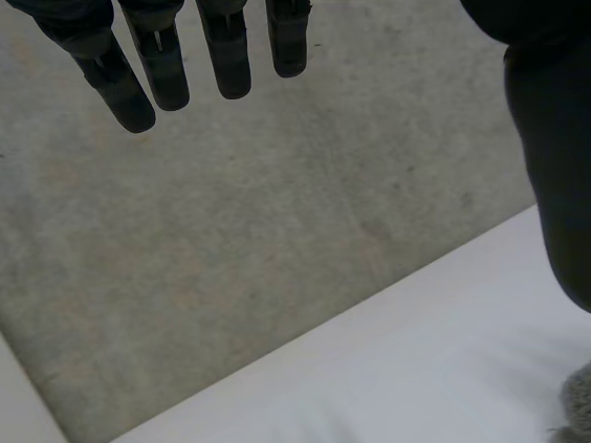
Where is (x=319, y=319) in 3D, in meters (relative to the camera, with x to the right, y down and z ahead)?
(0.040, 0.169, 0.702)

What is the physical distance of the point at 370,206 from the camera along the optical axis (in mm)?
715

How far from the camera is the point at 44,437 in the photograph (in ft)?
1.91

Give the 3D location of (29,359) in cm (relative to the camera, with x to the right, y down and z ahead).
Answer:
(-41.1, 21.4, 62.7)

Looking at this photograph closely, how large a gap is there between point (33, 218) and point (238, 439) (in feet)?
1.48

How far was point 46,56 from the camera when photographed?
2.048 feet

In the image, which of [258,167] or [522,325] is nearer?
[522,325]

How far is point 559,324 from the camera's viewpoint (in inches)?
15.62

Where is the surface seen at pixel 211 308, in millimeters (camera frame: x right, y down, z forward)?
(-138, 143, 672)

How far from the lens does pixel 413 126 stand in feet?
2.38

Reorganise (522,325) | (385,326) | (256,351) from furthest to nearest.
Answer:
(256,351)
(385,326)
(522,325)

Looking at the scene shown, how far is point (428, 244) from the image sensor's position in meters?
0.73

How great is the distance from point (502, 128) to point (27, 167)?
80.3 cm

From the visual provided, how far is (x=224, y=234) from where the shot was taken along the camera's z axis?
0.67m

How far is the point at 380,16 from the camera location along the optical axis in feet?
2.33

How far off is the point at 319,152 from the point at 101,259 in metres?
0.39

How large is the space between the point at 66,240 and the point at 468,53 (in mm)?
750

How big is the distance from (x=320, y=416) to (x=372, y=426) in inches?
2.94

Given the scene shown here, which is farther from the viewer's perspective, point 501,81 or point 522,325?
point 501,81

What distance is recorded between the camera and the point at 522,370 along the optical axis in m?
0.35

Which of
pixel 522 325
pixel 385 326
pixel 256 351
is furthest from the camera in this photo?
pixel 256 351

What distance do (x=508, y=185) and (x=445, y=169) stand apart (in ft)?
0.43

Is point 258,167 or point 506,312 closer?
point 506,312
